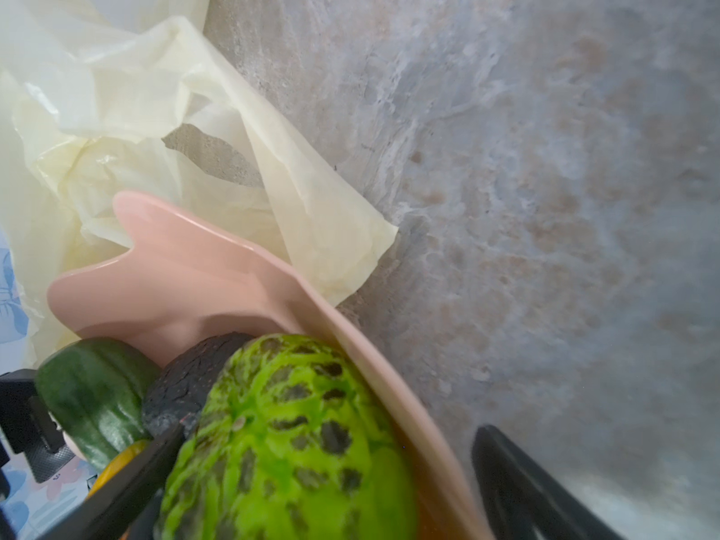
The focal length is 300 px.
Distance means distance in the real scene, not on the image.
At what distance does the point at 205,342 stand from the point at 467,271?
12.3 cm

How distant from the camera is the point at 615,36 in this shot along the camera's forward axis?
0.09m

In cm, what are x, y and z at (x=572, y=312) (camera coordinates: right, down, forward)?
(6.9, 1.3, 10.4)

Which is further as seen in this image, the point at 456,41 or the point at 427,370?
the point at 427,370

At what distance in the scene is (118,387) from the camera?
14.3 centimetres

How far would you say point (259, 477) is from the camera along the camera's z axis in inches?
2.51

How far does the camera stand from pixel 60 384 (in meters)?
0.14

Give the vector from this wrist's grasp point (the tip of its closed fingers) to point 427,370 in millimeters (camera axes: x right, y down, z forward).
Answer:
(36, -10, 39)

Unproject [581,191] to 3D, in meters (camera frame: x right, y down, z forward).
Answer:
(0.068, -0.023, 0.100)

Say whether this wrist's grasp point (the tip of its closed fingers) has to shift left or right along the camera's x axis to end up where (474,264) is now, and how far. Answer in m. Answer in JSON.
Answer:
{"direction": "right", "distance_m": 0.050}

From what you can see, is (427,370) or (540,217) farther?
(427,370)

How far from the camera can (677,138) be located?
0.09 metres

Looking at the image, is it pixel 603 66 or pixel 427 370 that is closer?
pixel 603 66

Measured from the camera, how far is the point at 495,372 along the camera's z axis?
0.390ft

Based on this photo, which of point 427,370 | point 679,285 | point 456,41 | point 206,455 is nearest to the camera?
point 206,455

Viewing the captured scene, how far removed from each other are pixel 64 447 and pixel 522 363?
0.833ft

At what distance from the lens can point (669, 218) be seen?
0.09 m

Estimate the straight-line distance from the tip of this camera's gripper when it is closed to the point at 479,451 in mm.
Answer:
44

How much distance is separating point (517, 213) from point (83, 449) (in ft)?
0.72

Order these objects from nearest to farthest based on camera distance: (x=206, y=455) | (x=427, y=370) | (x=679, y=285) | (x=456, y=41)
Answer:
1. (x=206, y=455)
2. (x=679, y=285)
3. (x=456, y=41)
4. (x=427, y=370)

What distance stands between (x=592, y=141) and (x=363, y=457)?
107mm

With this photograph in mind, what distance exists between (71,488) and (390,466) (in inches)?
29.26

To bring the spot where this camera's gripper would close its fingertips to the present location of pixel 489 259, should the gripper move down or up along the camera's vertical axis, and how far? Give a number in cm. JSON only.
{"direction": "up", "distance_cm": 5.4}

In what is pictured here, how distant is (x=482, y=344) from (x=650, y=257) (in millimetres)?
54

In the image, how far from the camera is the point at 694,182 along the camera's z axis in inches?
3.45

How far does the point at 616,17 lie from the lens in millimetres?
91

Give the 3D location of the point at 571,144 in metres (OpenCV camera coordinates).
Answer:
(0.065, -0.036, 0.100)
